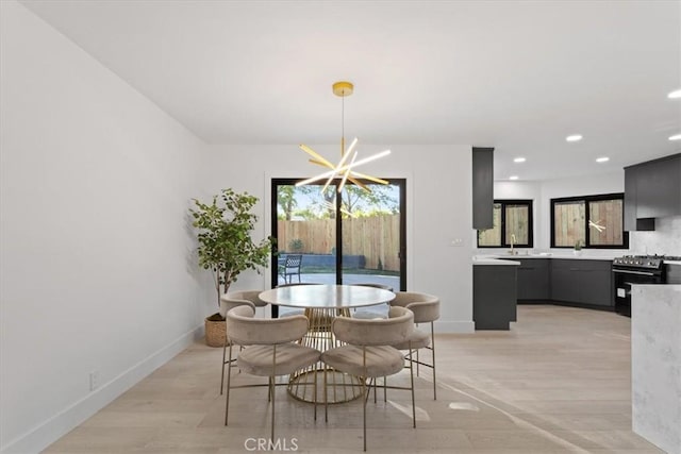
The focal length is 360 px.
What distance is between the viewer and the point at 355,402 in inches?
110

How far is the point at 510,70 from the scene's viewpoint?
273cm

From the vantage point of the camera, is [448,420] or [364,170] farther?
[364,170]

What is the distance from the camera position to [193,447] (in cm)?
222

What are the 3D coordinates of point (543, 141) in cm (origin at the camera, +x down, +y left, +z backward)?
(-110, -263, -471)

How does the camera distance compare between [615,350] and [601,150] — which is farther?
[601,150]

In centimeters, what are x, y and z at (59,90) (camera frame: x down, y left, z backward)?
(-87, 179, -231)

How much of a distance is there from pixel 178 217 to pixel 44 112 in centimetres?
189

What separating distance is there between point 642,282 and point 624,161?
193 cm

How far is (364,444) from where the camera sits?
7.09 feet

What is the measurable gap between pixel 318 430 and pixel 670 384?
86.3 inches

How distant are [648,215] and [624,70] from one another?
4224mm

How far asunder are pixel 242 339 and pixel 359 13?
6.78ft

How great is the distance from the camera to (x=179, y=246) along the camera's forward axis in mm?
4004

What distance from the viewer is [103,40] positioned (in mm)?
2377

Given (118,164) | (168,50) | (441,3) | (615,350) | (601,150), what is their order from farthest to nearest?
1. (601,150)
2. (615,350)
3. (118,164)
4. (168,50)
5. (441,3)

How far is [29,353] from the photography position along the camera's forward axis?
207 centimetres

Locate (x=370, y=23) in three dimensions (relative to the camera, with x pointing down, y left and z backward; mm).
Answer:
(-1201, -179, -2145)

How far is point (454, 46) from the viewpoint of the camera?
7.83ft

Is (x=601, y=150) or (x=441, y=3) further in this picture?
(x=601, y=150)

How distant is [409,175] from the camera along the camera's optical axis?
4910 mm

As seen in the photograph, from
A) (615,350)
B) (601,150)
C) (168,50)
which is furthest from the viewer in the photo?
(601,150)

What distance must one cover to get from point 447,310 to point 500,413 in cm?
225
